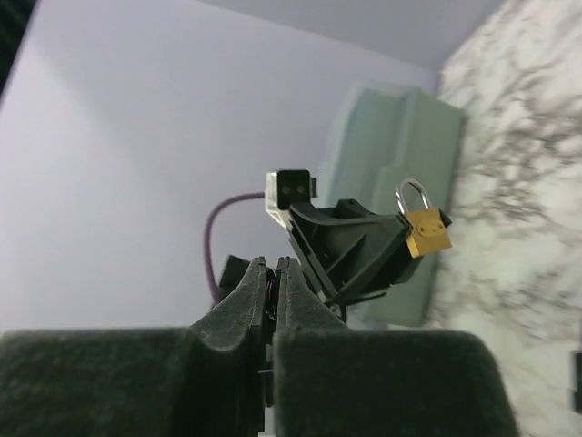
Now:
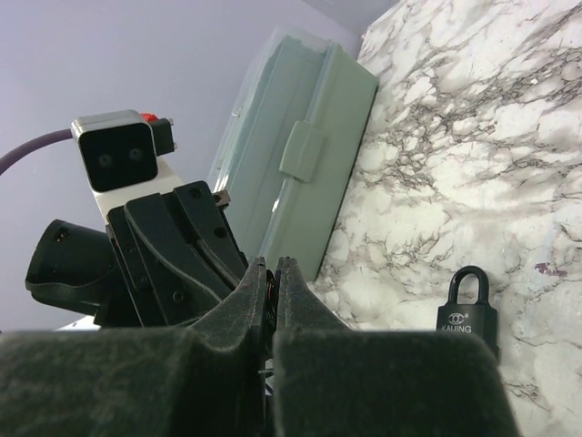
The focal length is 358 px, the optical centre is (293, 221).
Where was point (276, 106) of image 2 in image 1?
[362, 155]
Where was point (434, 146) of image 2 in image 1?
[538, 171]
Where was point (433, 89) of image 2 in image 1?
[527, 112]
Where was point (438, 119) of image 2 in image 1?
[539, 142]
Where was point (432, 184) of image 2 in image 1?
[542, 212]
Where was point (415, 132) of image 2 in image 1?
[513, 159]
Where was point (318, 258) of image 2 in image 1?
[422, 301]
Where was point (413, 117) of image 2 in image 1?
[508, 144]
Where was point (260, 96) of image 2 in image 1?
[345, 148]
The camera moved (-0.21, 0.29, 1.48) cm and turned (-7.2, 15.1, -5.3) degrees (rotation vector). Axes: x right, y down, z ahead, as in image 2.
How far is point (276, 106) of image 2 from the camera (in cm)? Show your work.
In image 1: (362, 155)
Lens distortion: small
Corrected for the turn = (362, 155) rotated by (7.2, -15.1, 5.3) degrees = (275, 111)
Disparity in y = 111 - 106 = 5 px, too small to triangulate
Depth by eye ~ 58.0 cm
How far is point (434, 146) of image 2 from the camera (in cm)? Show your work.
In image 1: (538, 171)
Lens distortion: small
Corrected for the turn = (538, 171) rotated by (7.2, -15.1, 5.3) degrees = (427, 150)
Disparity in x = 427 - 434 = -7 px, too small to triangulate
Depth by eye ~ 46.3 cm
